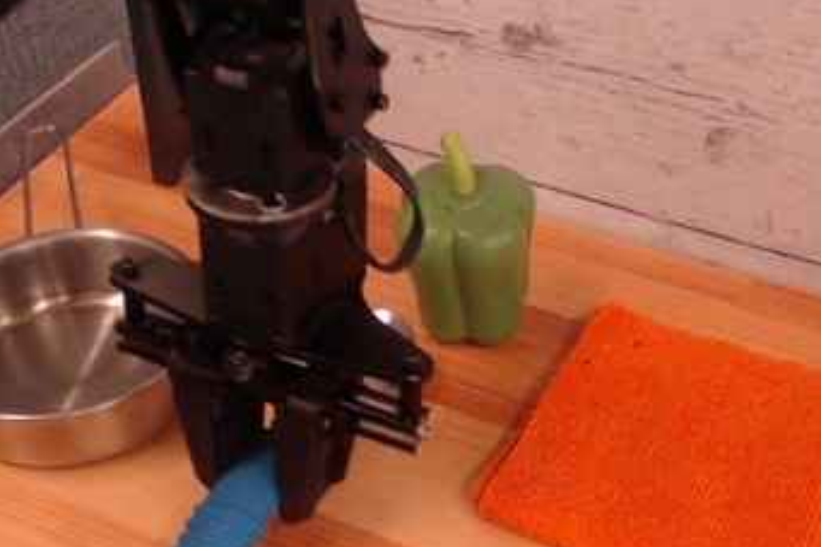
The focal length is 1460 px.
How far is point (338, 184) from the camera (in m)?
0.396
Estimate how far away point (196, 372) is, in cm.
41.9
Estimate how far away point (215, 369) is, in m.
0.422
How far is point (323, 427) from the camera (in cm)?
41.0
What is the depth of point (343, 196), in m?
0.402
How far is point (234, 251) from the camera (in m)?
0.388
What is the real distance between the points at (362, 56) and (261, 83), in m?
0.031
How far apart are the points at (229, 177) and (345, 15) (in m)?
0.051
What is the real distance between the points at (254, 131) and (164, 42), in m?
0.030
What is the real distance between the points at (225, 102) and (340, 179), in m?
0.046
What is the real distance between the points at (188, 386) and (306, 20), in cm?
12.5
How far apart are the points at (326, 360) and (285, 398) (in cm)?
2.1
